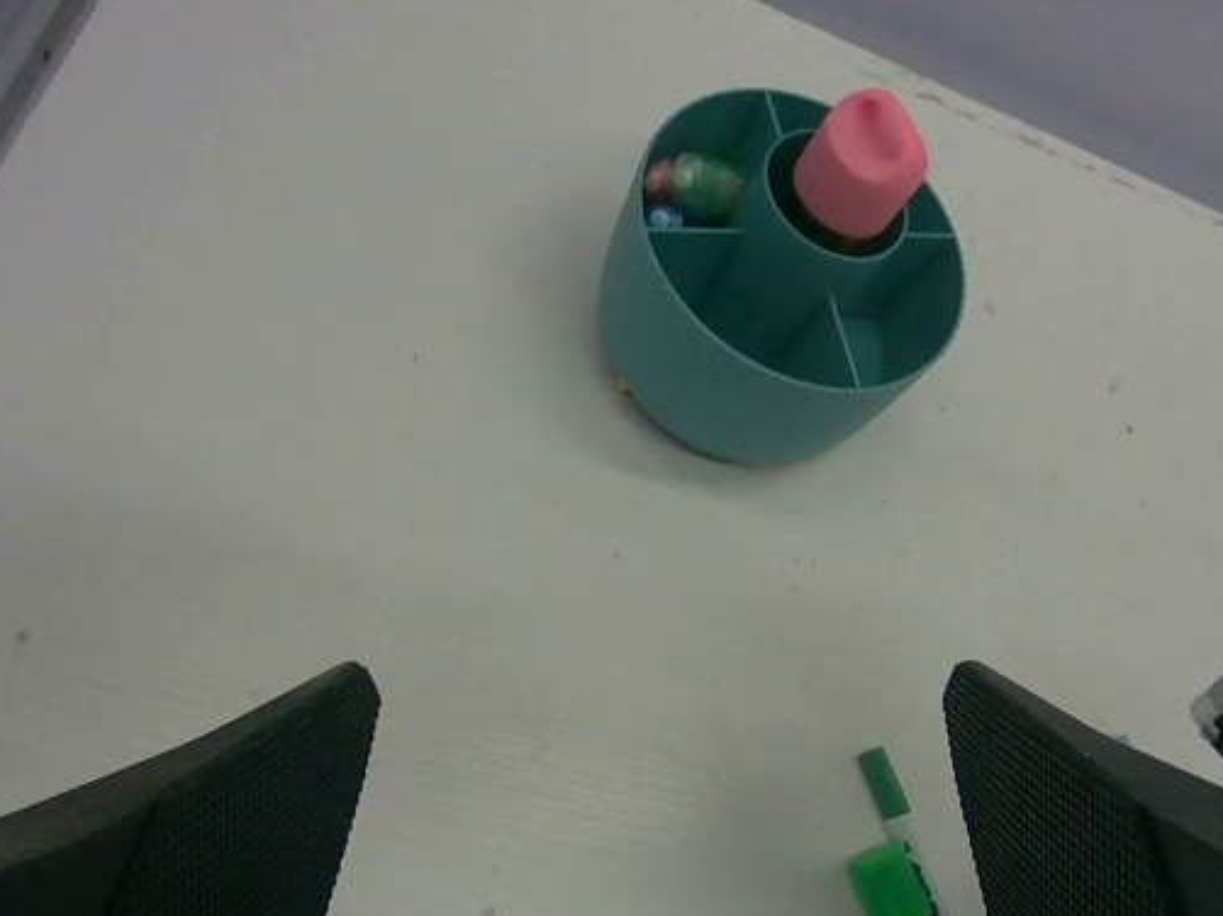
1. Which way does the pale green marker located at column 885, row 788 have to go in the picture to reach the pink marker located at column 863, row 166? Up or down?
Up.
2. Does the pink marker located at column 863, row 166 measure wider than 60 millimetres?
No.
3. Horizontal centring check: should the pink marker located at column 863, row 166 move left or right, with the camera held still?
Left.
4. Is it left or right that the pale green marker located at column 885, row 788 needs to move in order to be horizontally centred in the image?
Left.
